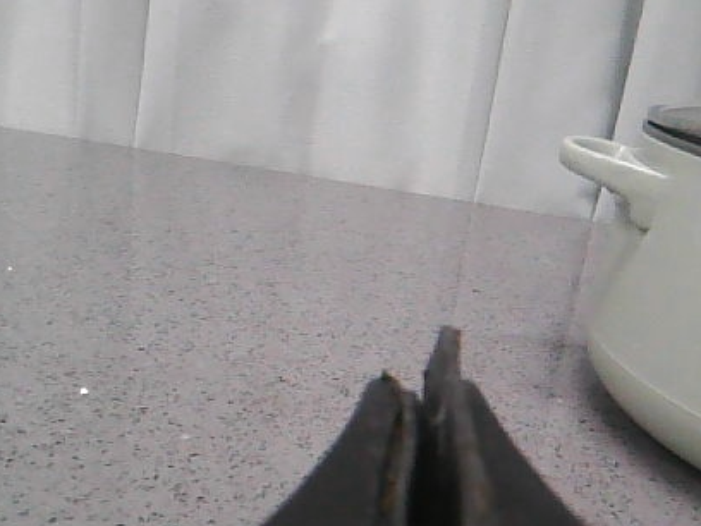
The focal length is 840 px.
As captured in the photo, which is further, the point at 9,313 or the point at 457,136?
the point at 457,136

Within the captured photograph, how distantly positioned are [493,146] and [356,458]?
70.3 cm

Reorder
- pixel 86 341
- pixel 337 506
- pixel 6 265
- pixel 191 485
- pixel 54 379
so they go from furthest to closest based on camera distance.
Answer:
1. pixel 6 265
2. pixel 86 341
3. pixel 54 379
4. pixel 191 485
5. pixel 337 506

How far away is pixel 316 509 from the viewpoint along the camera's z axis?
81 millimetres

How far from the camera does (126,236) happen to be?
0.555 meters

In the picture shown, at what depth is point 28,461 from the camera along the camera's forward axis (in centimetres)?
30.4

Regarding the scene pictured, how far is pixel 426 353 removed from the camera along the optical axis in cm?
43.2

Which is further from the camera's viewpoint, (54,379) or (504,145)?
(504,145)

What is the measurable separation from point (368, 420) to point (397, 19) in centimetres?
68.5

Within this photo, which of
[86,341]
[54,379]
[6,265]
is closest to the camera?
[54,379]

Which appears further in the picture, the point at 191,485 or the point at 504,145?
the point at 504,145

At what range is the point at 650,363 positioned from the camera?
1.093ft

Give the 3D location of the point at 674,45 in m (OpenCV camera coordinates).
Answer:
(0.287, -0.193, 0.724)

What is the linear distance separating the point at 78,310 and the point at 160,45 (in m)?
0.402

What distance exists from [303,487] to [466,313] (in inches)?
16.29

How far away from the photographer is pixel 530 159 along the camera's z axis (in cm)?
77.4

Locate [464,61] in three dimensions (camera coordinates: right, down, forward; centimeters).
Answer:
(10.3, -18.2, 75.2)

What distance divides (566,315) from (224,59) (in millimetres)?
413

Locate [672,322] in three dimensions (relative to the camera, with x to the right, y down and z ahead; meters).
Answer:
(0.127, 0.024, 0.324)

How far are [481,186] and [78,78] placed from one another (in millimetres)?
380

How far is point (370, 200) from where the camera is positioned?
74.2cm

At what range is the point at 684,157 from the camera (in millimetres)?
326

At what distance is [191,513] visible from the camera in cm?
28.5
